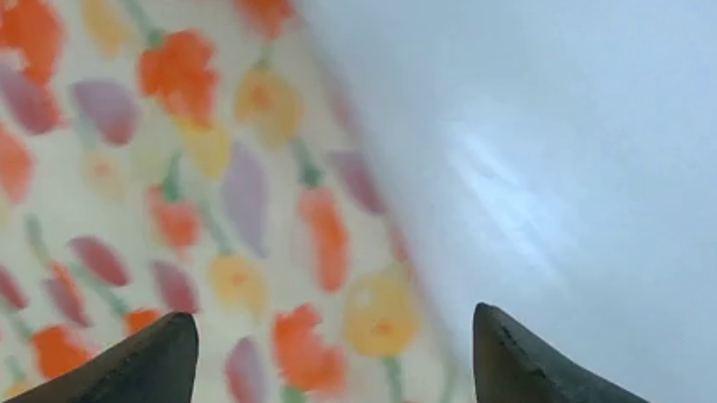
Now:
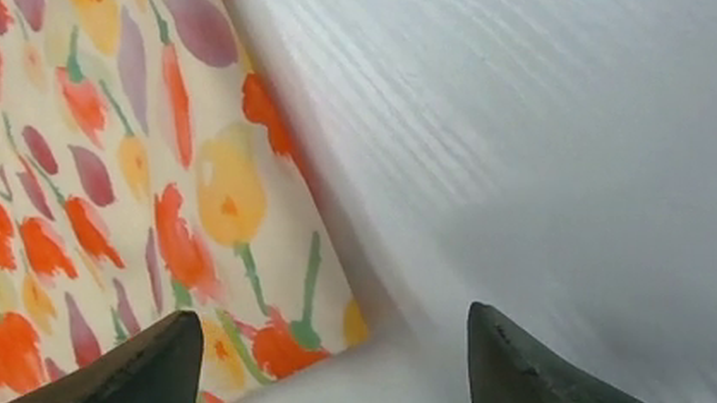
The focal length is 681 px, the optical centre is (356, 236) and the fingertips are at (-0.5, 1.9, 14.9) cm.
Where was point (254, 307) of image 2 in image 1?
out of view
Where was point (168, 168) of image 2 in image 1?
[301, 291]
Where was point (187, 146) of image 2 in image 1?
[337, 275]
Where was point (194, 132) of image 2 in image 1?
[351, 265]
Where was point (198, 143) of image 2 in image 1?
[354, 274]
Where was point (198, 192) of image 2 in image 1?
[345, 314]
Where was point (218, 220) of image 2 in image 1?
[367, 337]
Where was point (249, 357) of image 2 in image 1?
out of view
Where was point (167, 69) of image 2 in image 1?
[309, 207]
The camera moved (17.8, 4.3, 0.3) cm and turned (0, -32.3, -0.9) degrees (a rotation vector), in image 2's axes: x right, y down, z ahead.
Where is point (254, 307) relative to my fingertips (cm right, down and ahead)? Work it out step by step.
Match in image 1: out of view, so can't triangulate
Depth ≈ 20.9 cm
Right of the camera = (x - centre x) · depth / focal length = (254 - 356) · 20.9 / 681 = -3.1 cm
Down from the camera = (y - centre y) · depth / focal length = (307 - 236) · 20.9 / 681 = 2.2 cm
From the fingertips = (right, down, depth) - fingertips = (-3.1, 2.2, 20.9) - (-0.5, 1.9, 14.9) = (-2.6, 0.3, 6.0) cm
Between the fingers? no
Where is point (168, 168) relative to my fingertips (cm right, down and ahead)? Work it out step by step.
Match in image 1: (301, 291)
Lens distortion: small
Without the rotation = (301, 291) rotated by (0, 32.3, 0.9) degrees = (712, 300)
Parallax in x = 712 - 168 = 544 px
Pixels from centre = 712 - 356 = 356 px
Depth = (focal length · move right - pixels from centre · move ahead) / parallax = (681 · 17.8 - 356 · 0.3) / 544 = (12121.8 - 106.8) / 544 = 12015 / 544 = 22.1 cm
Right of the camera = (x - centre x) · depth / focal length = (168 - 356) · 22.1 / 681 = -6.1 cm
Down from the camera = (y - centre y) · depth / focal length = (168 - 236) · 22.1 / 681 = -2.2 cm
From the fingertips = (right, down, depth) - fingertips = (-6.1, -2.2, 22.1) - (-0.5, 1.9, 14.9) = (-5.6, -4.1, 7.2) cm
Between the fingers? no
